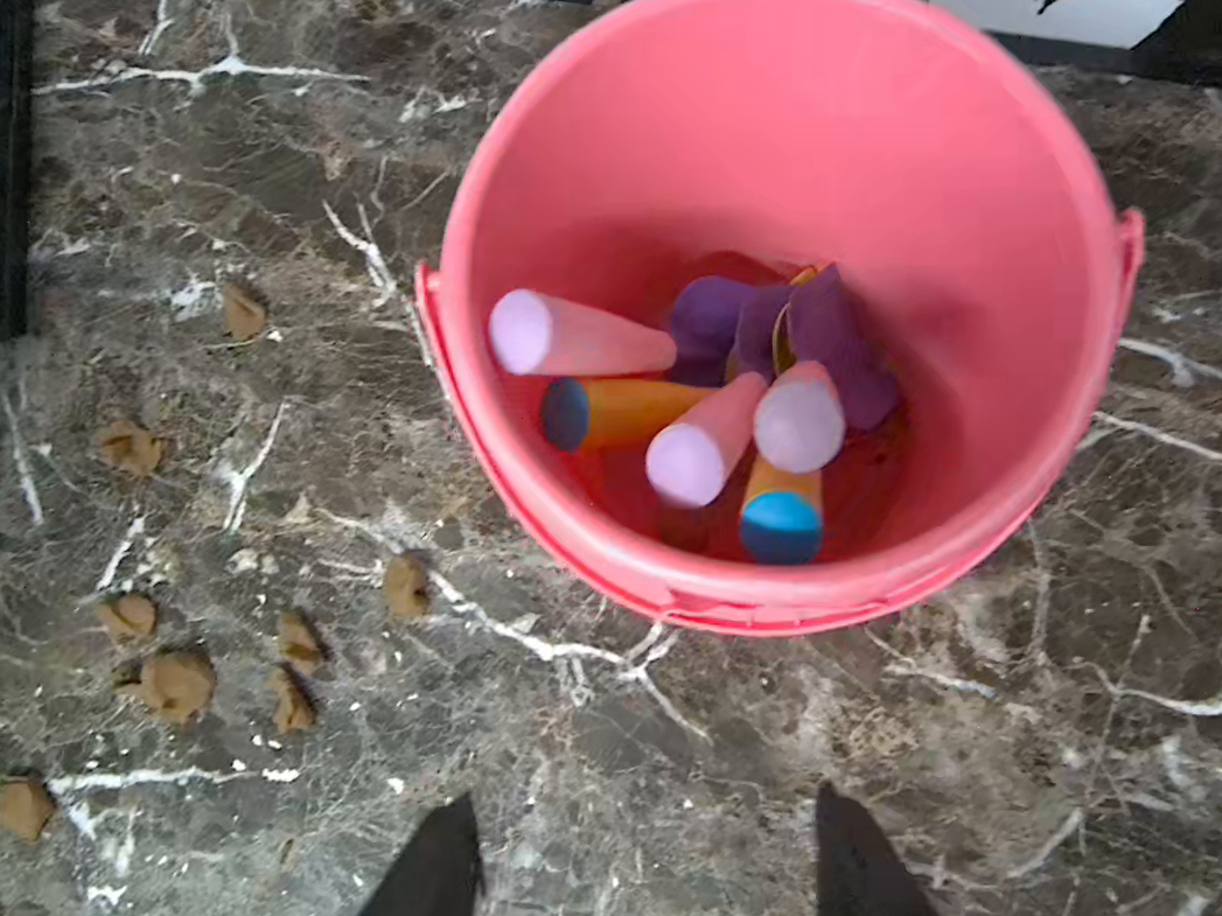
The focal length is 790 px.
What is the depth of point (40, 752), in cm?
39.3
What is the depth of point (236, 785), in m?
0.379
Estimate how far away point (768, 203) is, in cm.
36.1
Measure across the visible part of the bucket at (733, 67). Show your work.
Physical span ≈ 20.2 cm
Edge pixels: (497, 118), (1051, 487)
Apparent span = √((1051 − 497)² + (487 − 118)²) = 666 px
